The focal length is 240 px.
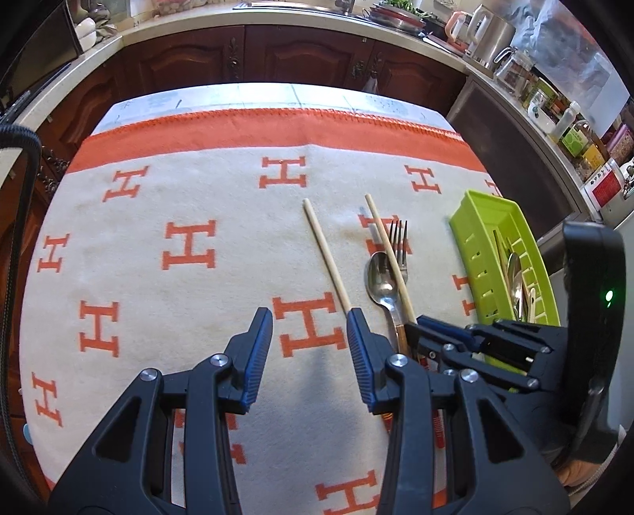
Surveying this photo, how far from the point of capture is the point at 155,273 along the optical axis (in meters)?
0.167

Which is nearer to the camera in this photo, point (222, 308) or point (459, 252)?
point (222, 308)

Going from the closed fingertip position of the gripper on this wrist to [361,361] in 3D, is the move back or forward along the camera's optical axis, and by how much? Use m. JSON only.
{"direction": "back", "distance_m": 0.048}

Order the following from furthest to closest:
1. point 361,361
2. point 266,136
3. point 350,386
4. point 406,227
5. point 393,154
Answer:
point 393,154 → point 266,136 → point 406,227 → point 350,386 → point 361,361

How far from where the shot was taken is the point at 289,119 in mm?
287

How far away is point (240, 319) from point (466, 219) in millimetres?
237

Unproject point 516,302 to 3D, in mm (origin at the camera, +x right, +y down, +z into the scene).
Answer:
(234, 62, 197)

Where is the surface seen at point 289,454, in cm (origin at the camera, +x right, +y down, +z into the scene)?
(-1.4, 14.2, 12.3)

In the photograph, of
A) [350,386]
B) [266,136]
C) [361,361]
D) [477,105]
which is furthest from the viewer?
[477,105]

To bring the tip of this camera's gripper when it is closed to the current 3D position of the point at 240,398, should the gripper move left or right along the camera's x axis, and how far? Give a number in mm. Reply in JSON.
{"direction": "left", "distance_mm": 21}

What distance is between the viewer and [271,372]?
15.1cm

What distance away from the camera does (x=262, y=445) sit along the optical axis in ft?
0.406

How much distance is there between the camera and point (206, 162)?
23.0 centimetres

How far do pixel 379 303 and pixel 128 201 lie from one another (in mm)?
254

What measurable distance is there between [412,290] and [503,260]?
5.34 inches

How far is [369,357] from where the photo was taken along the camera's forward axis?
0.080 m

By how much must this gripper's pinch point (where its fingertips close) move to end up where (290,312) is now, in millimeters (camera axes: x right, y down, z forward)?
(-14, 12, 44)

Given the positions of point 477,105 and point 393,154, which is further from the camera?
point 477,105

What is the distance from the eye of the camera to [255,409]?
136mm

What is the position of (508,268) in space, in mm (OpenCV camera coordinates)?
(227, 23, 211)

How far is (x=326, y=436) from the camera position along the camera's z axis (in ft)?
0.438

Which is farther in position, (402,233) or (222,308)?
(402,233)

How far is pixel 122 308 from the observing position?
147mm

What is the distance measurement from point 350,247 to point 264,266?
0.247 feet

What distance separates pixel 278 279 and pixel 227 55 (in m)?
0.651

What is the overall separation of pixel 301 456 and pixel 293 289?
12.9cm

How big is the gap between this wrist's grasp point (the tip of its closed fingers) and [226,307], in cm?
7.2
